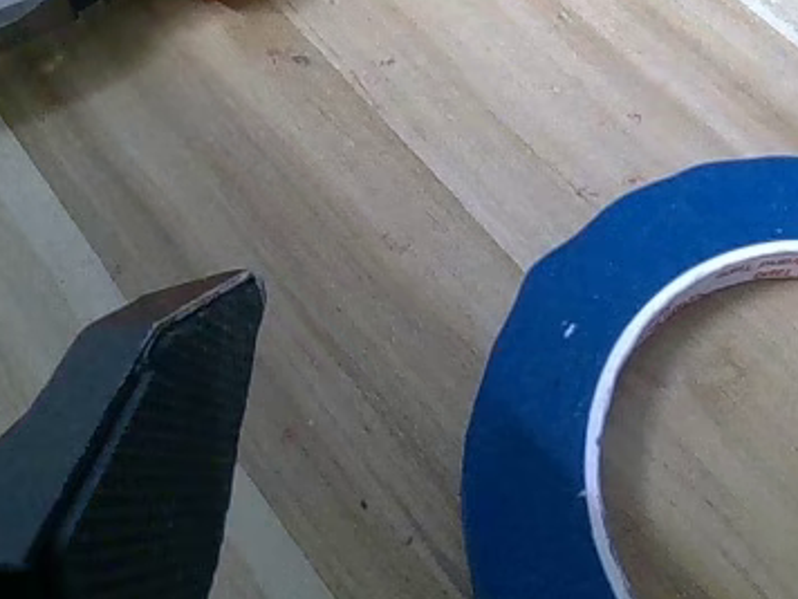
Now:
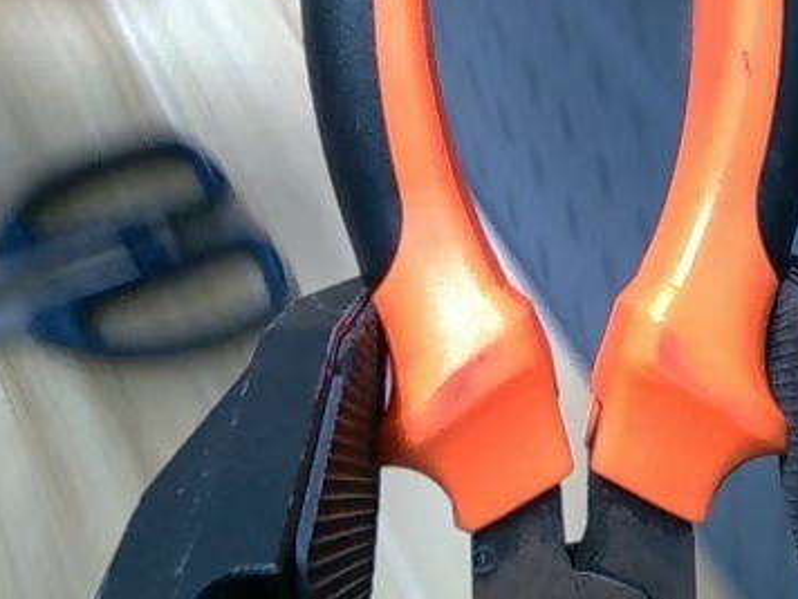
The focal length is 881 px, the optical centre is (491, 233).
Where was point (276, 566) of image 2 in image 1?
on the gripper
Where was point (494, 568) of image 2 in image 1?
moved
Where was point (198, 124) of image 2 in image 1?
out of view
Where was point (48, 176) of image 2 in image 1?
out of view
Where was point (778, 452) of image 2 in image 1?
on the gripper
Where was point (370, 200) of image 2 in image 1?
moved
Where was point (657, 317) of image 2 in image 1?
moved
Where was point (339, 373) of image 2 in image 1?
on the gripper
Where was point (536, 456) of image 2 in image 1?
moved
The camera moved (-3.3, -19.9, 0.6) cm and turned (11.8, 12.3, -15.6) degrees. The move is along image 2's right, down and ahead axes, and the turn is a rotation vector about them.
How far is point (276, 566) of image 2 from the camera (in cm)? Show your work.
Same point in image 1: it moves with the camera, so can't triangulate
Depth ≈ 6.0 cm
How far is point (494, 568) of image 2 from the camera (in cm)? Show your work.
Same point in image 1: it moved, so can't triangulate
Depth ≈ 8.7 cm
